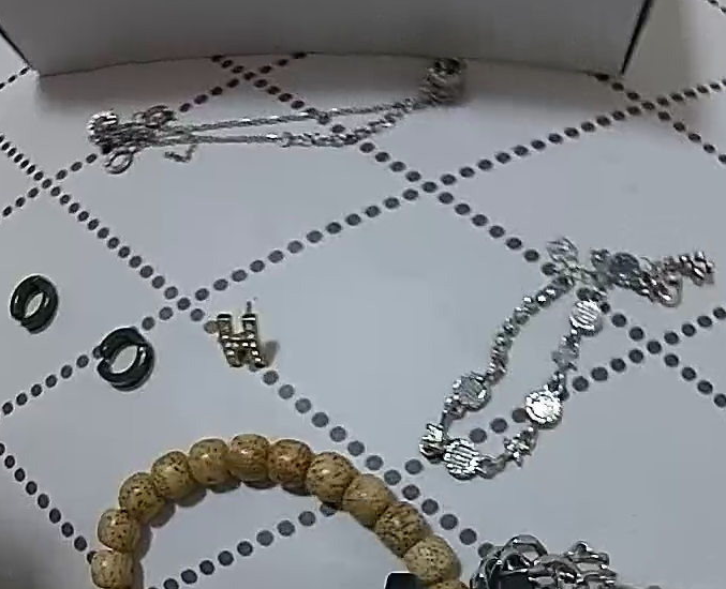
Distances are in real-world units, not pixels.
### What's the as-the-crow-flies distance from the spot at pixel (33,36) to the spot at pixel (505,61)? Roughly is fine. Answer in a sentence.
The Euclidean distance from the spot at pixel (33,36) to the spot at pixel (505,61) measures 14 centimetres.

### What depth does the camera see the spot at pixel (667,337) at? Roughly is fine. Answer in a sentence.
Measured from the camera, the spot at pixel (667,337) is 13 centimetres away.

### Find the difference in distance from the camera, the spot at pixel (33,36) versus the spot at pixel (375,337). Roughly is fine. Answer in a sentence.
The front-to-back separation from the spot at pixel (375,337) back to the spot at pixel (33,36) is 3 centimetres.

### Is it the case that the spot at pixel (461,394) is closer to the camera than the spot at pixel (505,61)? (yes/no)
Yes.

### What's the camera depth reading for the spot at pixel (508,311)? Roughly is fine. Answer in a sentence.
The spot at pixel (508,311) appears at a camera distance of 14 centimetres.

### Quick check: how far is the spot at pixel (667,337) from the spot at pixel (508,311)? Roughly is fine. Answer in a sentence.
Measured point to point, the spot at pixel (667,337) and the spot at pixel (508,311) are 4 centimetres apart.

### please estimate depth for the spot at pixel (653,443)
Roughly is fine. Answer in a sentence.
The distance between the lens and the spot at pixel (653,443) is 13 centimetres.

